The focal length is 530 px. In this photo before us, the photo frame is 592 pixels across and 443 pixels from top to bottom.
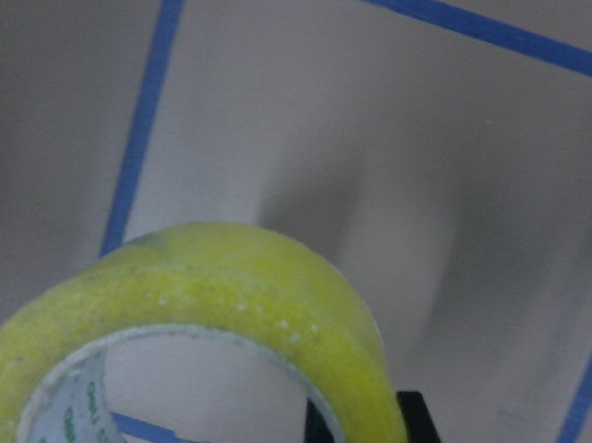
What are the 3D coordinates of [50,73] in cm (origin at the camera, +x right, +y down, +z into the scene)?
(-11.5, -7.0, 25.6)

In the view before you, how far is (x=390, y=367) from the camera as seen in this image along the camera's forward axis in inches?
10.23

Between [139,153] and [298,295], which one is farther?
[139,153]

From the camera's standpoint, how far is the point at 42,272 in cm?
27.0

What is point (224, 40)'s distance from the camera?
9.70 inches

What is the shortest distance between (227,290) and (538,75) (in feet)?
0.627

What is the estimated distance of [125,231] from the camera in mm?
262

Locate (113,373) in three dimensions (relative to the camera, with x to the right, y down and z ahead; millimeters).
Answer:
(-94, 78, 274)

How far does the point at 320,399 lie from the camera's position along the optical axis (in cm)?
11.9

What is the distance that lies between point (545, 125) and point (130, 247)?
193 millimetres

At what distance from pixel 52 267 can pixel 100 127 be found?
0.074 m

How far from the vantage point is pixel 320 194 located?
252 mm

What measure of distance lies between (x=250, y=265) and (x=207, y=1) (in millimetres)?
167

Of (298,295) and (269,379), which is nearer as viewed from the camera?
(298,295)

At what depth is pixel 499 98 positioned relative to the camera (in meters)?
0.238

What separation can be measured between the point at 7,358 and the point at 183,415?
0.561ft

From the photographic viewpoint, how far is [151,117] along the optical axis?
25.4 centimetres

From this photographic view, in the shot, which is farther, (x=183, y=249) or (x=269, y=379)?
(x=269, y=379)

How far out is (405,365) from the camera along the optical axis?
25.9cm

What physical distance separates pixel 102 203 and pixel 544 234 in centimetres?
21.3

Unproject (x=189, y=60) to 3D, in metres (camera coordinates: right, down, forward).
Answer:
(-0.049, -0.074, 0.249)
